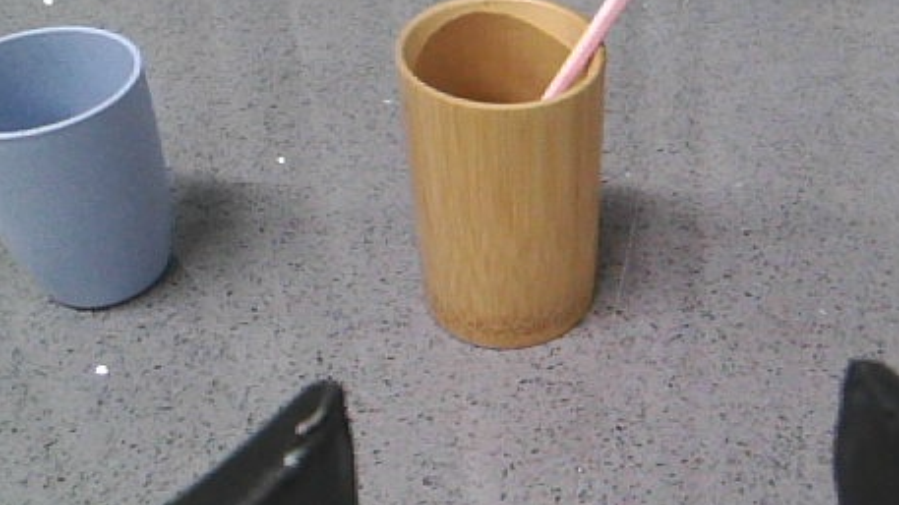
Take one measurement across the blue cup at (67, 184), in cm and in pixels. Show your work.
Actual size ≈ 12.0 cm
Edges: (32, 30), (95, 308)
Size in pixels = √((95 − 32)² + (308 − 30)²) = 285 px
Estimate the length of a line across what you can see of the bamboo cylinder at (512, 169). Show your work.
Actual size ≈ 7.3 cm
Edges: (412, 181), (599, 159)
Size in pixels = √((599 − 412)² + (181 − 159)²) = 188 px
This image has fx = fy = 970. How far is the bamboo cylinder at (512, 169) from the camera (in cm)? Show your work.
Depth = focal length × actual size ÷ size in pixels = 970 × 7.3 ÷ 188 = 37.7 cm
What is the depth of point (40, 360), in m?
0.405
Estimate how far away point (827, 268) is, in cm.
46.5
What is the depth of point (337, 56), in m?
0.594
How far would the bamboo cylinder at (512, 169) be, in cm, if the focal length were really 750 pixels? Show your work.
Depth = focal length × actual size ÷ size in pixels = 750 × 7.3 ÷ 188 = 29.1 cm
